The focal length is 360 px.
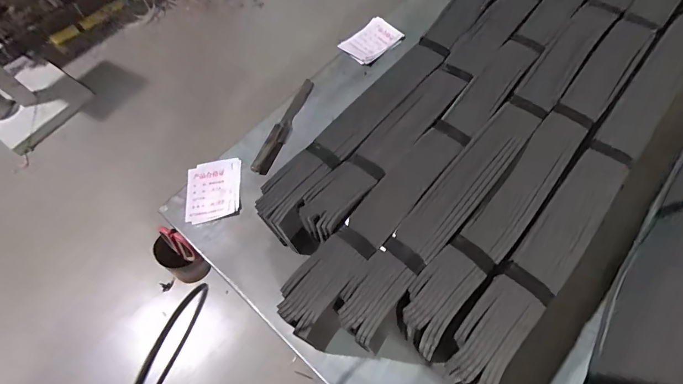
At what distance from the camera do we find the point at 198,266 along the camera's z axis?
693 mm

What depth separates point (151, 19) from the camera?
2.309m

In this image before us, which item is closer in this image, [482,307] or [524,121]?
[482,307]

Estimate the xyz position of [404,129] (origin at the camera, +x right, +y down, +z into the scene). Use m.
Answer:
(0.091, -0.090, 0.522)

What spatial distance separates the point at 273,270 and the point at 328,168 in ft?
0.630

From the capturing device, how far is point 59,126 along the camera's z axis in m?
1.794

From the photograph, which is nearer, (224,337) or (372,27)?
(372,27)

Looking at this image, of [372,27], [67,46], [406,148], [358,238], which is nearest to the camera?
[358,238]

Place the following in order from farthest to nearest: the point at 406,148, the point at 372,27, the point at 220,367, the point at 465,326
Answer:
the point at 220,367
the point at 372,27
the point at 406,148
the point at 465,326

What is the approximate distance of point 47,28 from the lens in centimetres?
195.6

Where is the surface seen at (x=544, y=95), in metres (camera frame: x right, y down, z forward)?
(0.300, -0.143, 0.532)

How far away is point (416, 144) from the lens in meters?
0.504

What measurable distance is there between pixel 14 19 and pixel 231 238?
6.870 ft

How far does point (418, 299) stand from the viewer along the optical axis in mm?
408

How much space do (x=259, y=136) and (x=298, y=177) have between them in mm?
216

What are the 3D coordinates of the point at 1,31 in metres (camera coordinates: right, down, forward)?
(-1.701, -0.804, 1.804)

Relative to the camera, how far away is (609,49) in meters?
0.566

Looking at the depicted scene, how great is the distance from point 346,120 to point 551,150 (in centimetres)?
28.9

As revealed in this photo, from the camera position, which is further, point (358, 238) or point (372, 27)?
point (372, 27)

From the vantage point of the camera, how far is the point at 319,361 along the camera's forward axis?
1.590ft

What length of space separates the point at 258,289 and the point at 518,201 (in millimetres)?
384

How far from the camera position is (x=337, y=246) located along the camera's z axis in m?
0.441

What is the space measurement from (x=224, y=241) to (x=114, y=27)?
2248 millimetres
